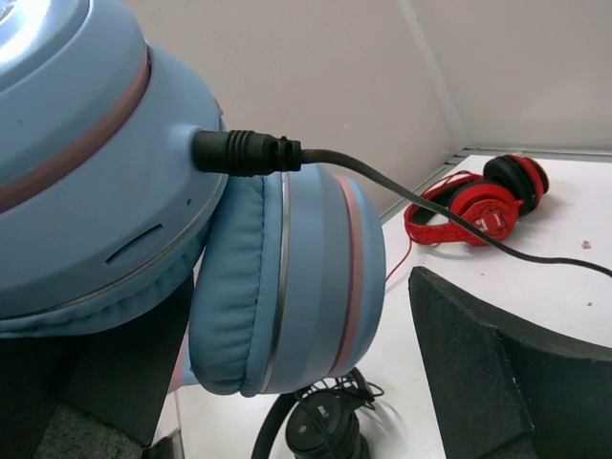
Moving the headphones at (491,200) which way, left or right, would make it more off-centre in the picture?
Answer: right
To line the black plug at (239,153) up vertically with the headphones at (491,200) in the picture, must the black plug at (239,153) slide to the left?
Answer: no
